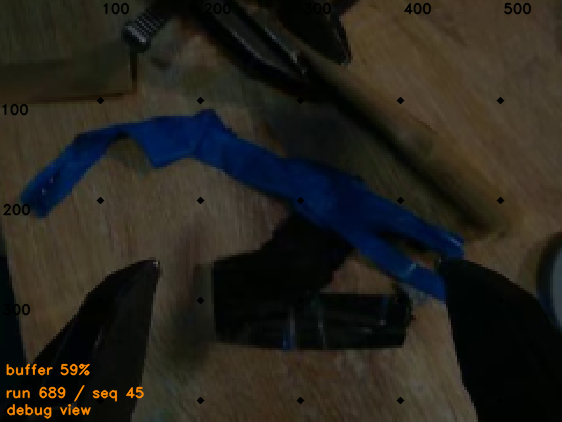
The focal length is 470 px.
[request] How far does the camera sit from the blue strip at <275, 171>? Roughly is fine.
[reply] 21 centimetres.
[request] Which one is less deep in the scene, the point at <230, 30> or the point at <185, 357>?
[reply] The point at <185, 357>.
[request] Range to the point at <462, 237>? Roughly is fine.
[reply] 20 centimetres.
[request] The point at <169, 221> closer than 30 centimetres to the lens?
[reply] Yes.
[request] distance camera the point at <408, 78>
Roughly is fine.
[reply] 23 centimetres.
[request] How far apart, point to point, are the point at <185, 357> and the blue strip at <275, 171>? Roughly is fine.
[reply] 9 centimetres.
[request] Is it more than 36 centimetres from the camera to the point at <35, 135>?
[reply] No.
